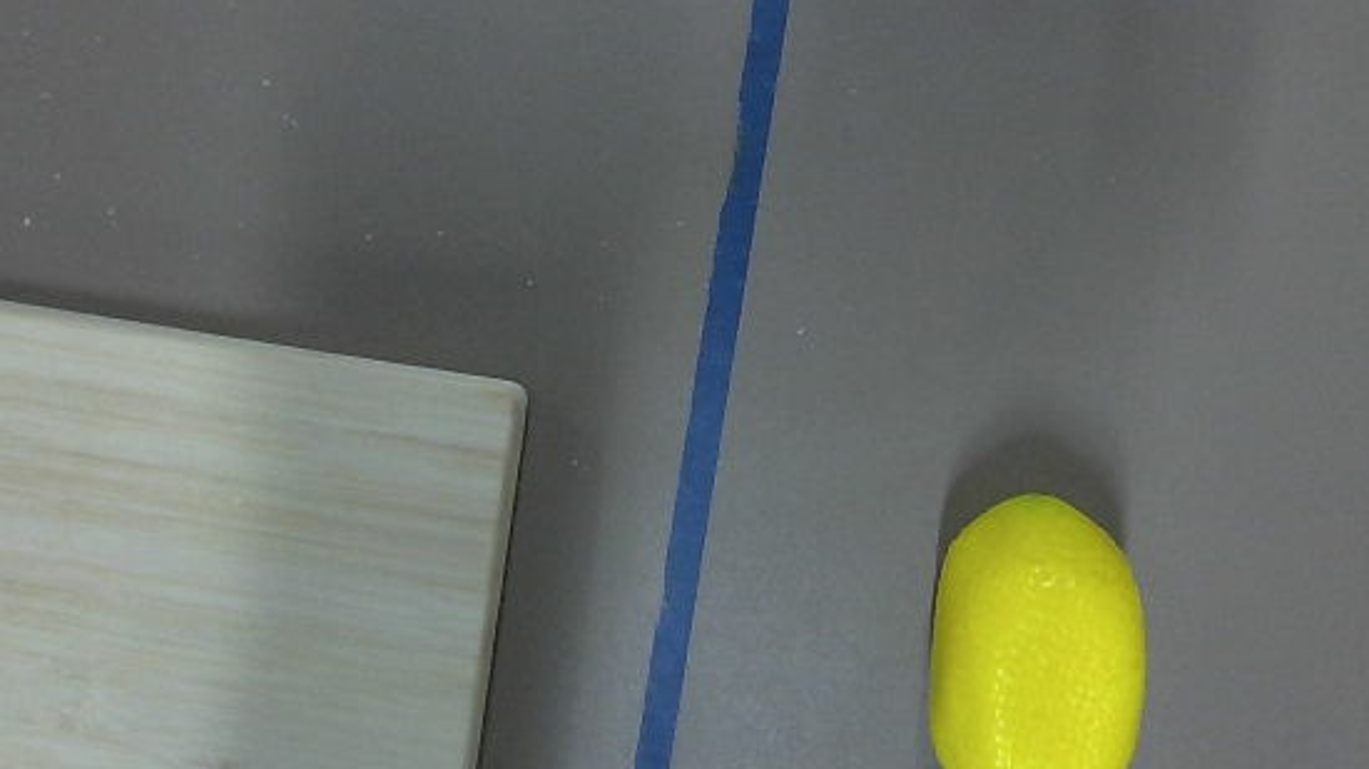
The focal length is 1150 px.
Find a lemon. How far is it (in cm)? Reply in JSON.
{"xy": [1036, 658], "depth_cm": 28.1}
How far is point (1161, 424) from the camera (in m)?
0.320
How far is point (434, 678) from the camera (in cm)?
31.4
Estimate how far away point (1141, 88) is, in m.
0.317
